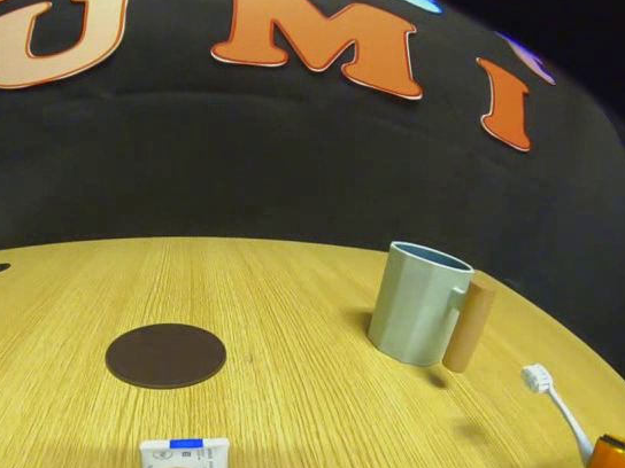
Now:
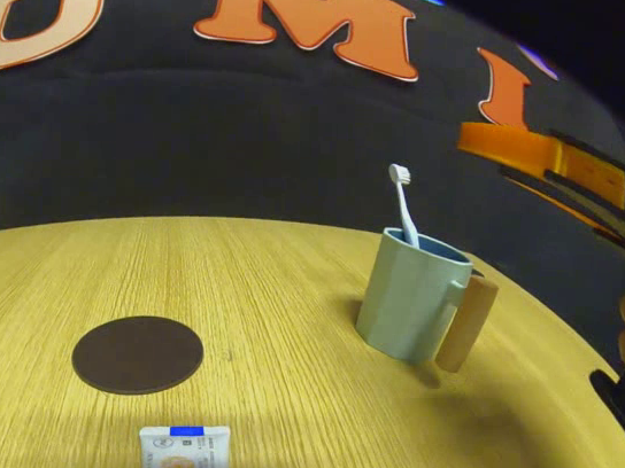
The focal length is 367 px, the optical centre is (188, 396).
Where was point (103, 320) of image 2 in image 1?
[133, 326]
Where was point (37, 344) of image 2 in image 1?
[71, 346]
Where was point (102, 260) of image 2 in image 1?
[130, 275]
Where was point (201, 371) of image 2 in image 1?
[225, 370]
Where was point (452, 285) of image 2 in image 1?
[454, 291]
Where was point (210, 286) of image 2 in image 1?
[232, 299]
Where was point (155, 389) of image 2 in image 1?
[183, 384]
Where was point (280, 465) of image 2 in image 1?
[298, 451]
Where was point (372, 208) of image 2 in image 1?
[383, 228]
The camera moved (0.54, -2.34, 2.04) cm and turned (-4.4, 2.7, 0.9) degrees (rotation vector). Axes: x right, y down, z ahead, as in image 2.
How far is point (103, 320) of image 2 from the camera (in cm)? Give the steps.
Match in image 1: (133, 326)
Lens distortion: too large to triangulate
Depth ≈ 30.3 cm
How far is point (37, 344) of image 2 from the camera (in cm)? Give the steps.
Match in image 1: (71, 346)
Lens distortion: too large to triangulate
Depth ≈ 27.7 cm
